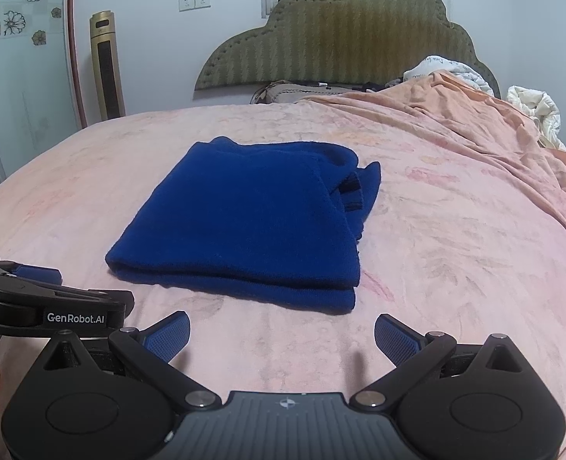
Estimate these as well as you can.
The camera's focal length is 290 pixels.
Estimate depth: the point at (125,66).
48.1 inches
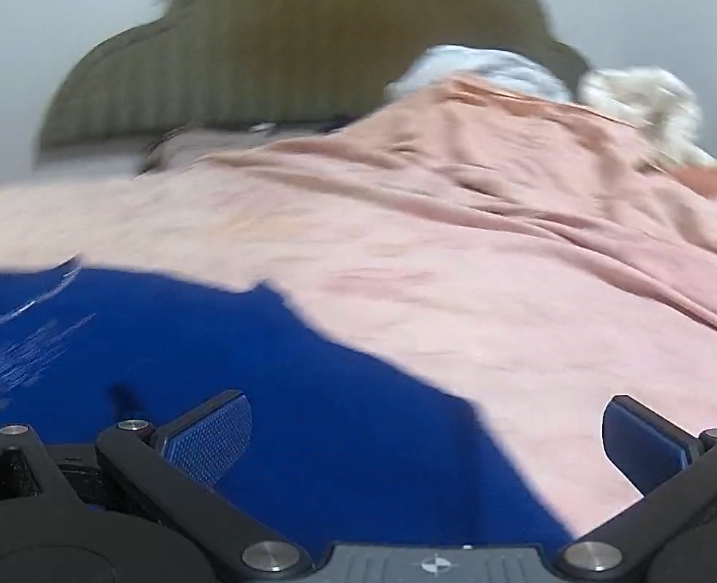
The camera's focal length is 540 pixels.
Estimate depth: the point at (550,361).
11.1 inches
